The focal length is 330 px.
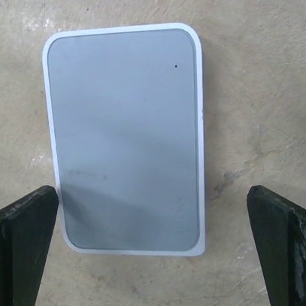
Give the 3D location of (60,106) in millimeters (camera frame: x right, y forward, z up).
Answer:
(-41, 147, 21)

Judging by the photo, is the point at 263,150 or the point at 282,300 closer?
the point at 282,300

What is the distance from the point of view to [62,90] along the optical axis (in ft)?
0.48

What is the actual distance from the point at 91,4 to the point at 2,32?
49mm

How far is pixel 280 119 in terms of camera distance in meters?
0.15

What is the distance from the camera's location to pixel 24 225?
114 mm

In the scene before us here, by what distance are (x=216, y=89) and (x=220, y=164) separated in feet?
0.12

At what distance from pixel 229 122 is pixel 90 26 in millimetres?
82

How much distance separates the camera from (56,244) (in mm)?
187

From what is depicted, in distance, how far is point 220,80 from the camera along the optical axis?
0.16 m

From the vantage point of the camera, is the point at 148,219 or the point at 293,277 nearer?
the point at 293,277

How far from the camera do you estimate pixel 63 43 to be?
0.463 ft

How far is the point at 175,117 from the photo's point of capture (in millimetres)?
139

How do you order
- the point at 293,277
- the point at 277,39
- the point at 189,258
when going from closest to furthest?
the point at 293,277 → the point at 277,39 → the point at 189,258

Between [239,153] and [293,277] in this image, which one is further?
[239,153]

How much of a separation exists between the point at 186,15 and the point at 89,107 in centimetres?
6.2

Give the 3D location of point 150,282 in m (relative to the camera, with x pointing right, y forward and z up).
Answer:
(-0.001, 0.183, -0.073)

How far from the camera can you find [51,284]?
193mm

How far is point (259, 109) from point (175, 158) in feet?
0.16

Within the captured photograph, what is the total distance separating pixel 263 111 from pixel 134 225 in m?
0.08

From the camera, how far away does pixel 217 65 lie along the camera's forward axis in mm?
155

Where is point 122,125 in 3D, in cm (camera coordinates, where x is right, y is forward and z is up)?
(-1.3, 14.4, 1.2)

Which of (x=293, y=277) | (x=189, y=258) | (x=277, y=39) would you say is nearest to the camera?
(x=293, y=277)
